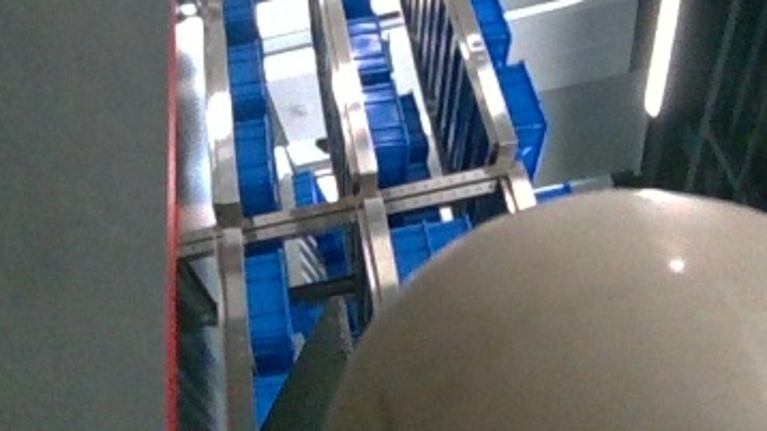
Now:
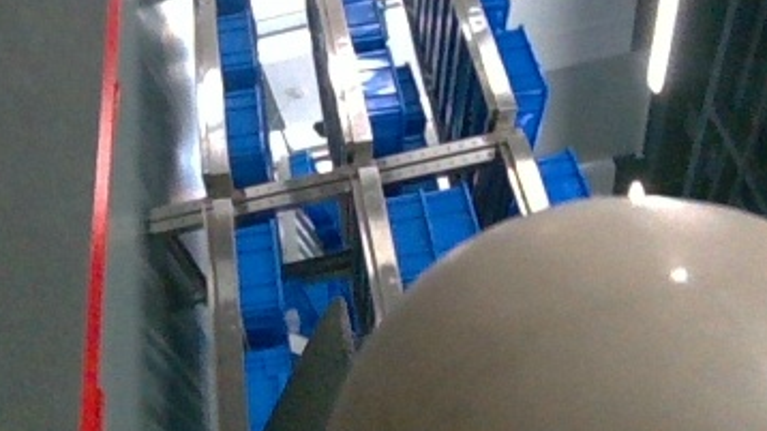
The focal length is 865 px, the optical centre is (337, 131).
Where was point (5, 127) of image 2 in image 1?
[110, 281]
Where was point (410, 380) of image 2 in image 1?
on the gripper
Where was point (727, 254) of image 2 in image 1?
on the gripper
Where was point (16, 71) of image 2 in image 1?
[114, 228]
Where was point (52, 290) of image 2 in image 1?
[145, 409]
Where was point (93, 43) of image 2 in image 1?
[160, 175]
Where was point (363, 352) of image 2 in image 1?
on the gripper
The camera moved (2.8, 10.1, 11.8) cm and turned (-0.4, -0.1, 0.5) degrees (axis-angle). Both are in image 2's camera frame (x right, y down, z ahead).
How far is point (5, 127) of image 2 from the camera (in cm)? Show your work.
Same point in image 1: (110, 281)
Lens distortion: small
Corrected for the turn = (110, 281) rotated by (0.4, 0.1, -0.5) degrees = (113, 277)
Parallax in y = 277 - 127 = 150 px
Pixels from centre = 277 - 131 = 146 px
Depth = (focal length · move down - pixels from centre · move ahead) / parallax = (865 · 10.1 - 146 · 11.8) / 150 = (8736.5 - 1722.8) / 150 = 7013.7 / 150 = 46.8 cm
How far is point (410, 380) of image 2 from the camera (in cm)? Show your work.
Same point in image 1: it moves with the camera, so can't triangulate
Depth by eye ≈ 8.2 cm
